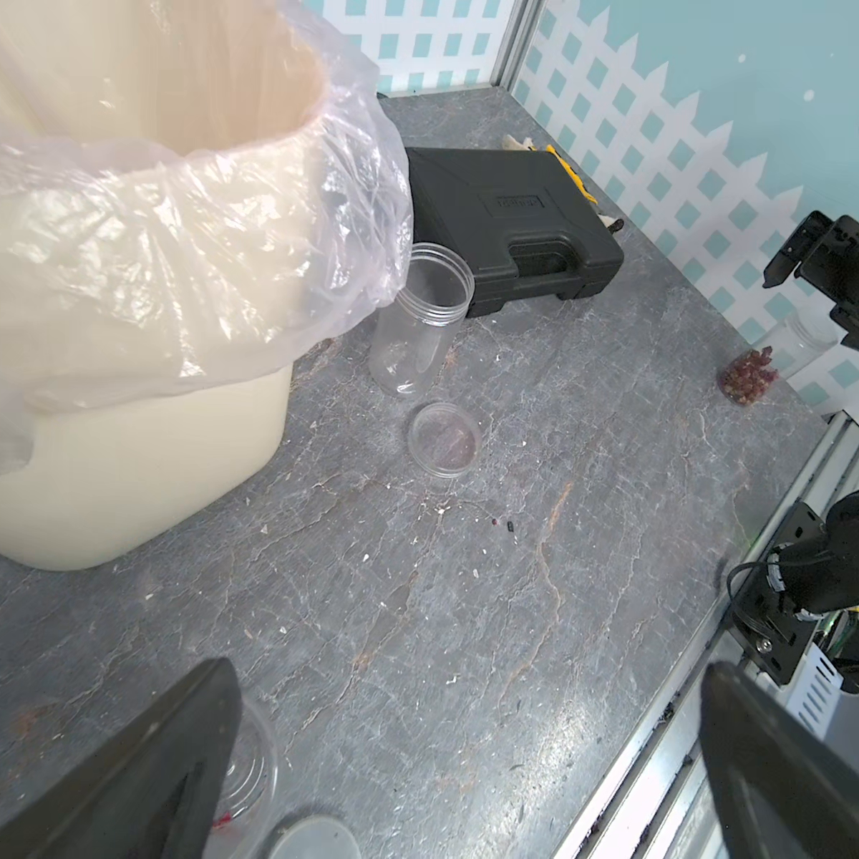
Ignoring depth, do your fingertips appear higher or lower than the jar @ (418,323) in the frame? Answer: lower
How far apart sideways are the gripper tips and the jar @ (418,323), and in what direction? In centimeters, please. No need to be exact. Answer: 4 centimeters to the left
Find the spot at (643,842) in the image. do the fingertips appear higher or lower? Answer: higher
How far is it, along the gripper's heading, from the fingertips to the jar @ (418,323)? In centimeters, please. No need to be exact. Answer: 29 centimeters
